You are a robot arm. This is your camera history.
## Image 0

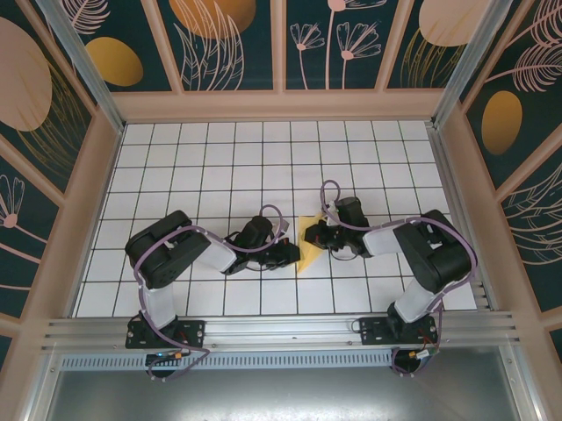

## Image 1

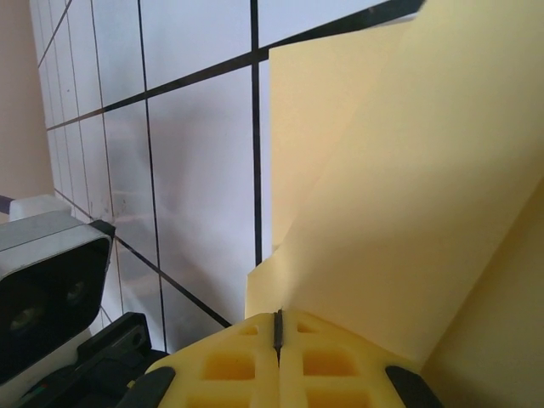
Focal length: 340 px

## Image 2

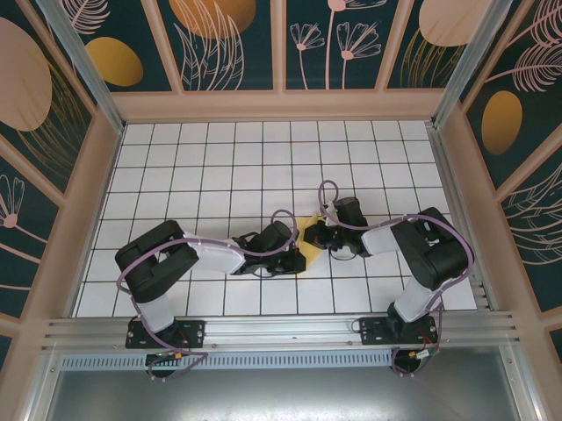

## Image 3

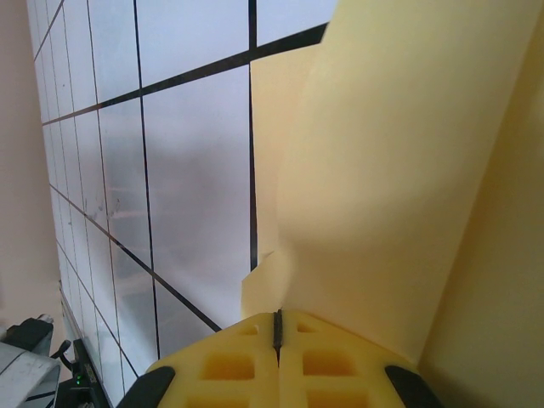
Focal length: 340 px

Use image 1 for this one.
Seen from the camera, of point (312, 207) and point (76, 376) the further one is point (76, 376).
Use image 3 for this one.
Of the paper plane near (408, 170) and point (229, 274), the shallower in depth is the paper plane near (408, 170).
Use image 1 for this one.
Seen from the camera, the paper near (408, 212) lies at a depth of 6 cm.
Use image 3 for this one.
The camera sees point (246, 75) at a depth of 10 cm.
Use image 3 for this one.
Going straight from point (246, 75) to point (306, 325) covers 7 cm.
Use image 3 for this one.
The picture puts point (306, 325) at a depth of 8 cm.
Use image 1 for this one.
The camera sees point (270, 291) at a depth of 10 cm.
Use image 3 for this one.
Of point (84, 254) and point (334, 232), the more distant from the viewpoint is point (84, 254).
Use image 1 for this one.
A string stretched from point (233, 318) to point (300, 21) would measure 11 cm.
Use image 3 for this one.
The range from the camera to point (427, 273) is 6 cm.
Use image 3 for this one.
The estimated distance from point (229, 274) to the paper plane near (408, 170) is 8 cm.
